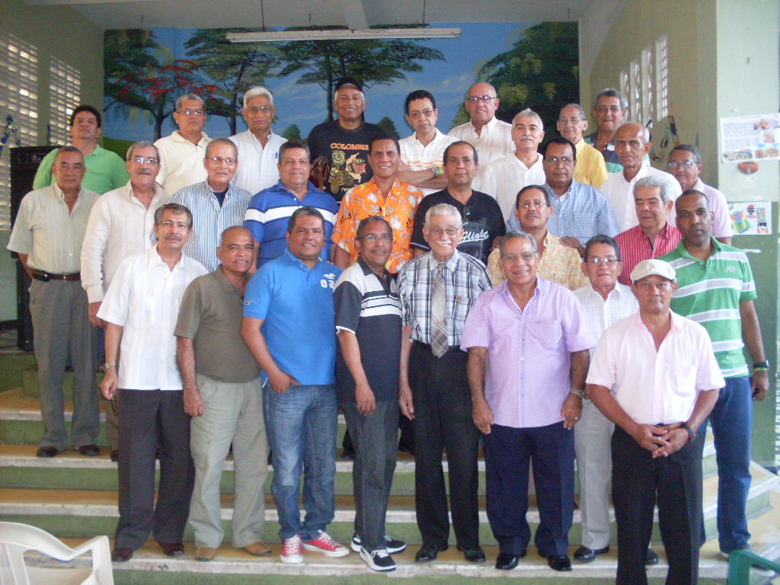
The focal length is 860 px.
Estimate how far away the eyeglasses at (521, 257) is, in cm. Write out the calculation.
Edge pixels: (500, 259), (537, 256)
True size ~ 17.4 cm
Apparent size = sqrt((537 - 500)**2 + (259 - 256)**2) = 37 px
Depth = focal length * true size / apparent size = 860 * 17.4 / 37 = 404.4 cm
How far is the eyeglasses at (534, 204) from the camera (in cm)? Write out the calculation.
Edge pixels: (518, 204), (546, 204)
True size ~ 14.6 cm
Apparent size = 546 - 518 = 28 px
Depth = focal length * true size / apparent size = 860 * 14.6 / 28 = 448.4 cm
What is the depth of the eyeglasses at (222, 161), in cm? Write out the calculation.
Edge pixels: (207, 158), (237, 162)
True size ~ 15.9 cm
Apparent size = sqrt((237 - 207)**2 + (162 - 158)**2) = 30 px
Depth = focal length * true size / apparent size = 860 * 15.9 / 30 = 455.8 cm
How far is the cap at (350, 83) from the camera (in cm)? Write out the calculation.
Edge pixels: (334, 87), (362, 87)
True size ~ 16.7 cm
Apparent size = 362 - 334 = 28 px
Depth = focal length * true size / apparent size = 860 * 16.7 / 28 = 512.9 cm
